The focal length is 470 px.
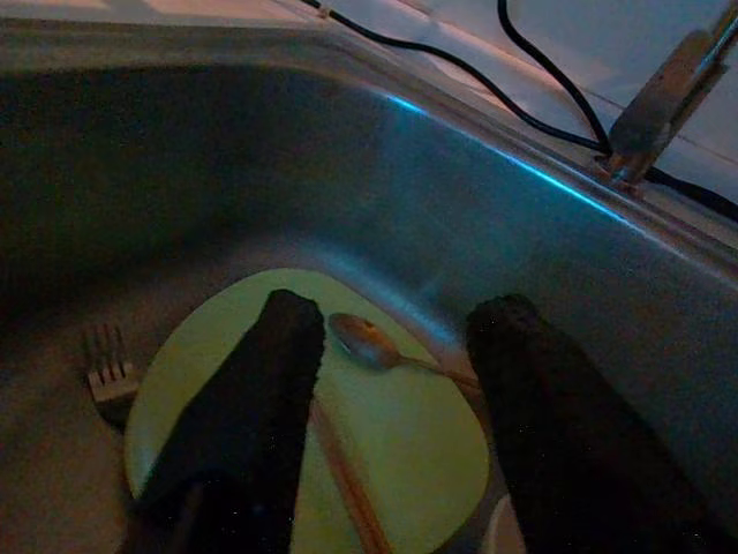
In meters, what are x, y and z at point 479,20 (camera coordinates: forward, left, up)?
(0.385, -0.091, 0.212)

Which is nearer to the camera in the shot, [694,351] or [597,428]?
[597,428]

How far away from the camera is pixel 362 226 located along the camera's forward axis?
1.265 feet

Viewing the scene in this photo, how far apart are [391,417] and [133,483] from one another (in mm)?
157

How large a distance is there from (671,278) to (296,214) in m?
0.274

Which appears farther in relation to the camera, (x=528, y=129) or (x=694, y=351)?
(x=528, y=129)

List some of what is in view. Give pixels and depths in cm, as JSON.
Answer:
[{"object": "spoon", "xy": [367, 342], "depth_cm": 35.1}, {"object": "fork", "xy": [107, 364], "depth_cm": 28.5}, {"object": "green plate", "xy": [404, 439], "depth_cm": 30.1}, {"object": "thin wooden stick", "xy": [347, 486], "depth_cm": 26.5}]

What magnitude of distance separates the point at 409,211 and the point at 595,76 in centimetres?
17.7

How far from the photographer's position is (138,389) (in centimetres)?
27.1

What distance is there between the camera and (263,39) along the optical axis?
33.0 cm

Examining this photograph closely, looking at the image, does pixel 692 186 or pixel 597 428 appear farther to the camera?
pixel 692 186

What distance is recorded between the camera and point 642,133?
0.285m

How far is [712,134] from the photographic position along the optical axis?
342mm

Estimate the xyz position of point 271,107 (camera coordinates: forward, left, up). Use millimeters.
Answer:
(325, 70, 116)

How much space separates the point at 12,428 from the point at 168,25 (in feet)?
0.830

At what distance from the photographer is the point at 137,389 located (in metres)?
0.274

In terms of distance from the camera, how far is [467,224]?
1.151 ft

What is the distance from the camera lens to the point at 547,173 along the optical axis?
31.8 cm
